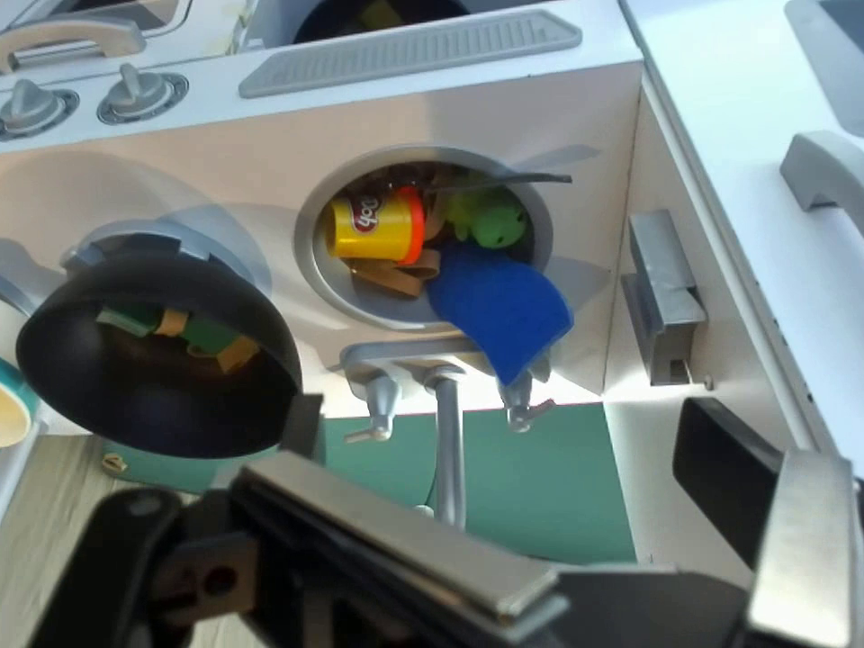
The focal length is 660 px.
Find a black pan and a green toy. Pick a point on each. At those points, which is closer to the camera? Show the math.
Black pan: at (146, 394), depth: about 45.5 cm
Green toy: at (481, 210), depth: about 40.7 cm
Compare the depths: 40.7 < 45.5
Closer: green toy
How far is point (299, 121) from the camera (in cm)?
36.0
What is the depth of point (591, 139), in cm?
36.0
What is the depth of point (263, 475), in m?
0.110
